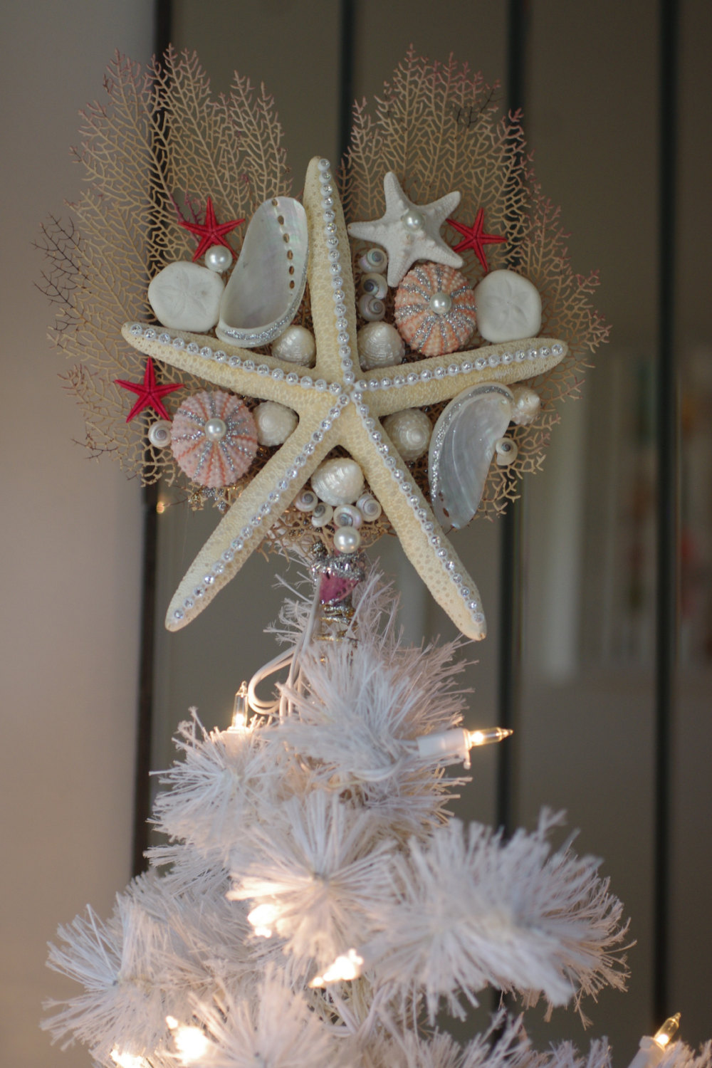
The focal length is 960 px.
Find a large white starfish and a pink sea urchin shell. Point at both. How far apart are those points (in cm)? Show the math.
Large white starfish: pixel (337, 419), depth ≈ 46.4 cm
Pink sea urchin shell: pixel (213, 438), depth ≈ 44.9 cm
Gap in the image plane ≈ 5.8 cm
Depth gap = 46.4 - 44.9 = 1.5 cm
Distance = √(gap in the image plane² + depth gap²) = √(5.8² + 1.5²) = 6.0 cm
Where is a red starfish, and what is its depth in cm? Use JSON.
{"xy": [147, 392], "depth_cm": 48.3}
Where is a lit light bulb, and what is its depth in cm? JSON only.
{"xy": [458, 742], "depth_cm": 40.6}
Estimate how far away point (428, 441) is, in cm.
48.5
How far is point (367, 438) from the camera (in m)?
0.467
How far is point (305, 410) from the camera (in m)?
0.471
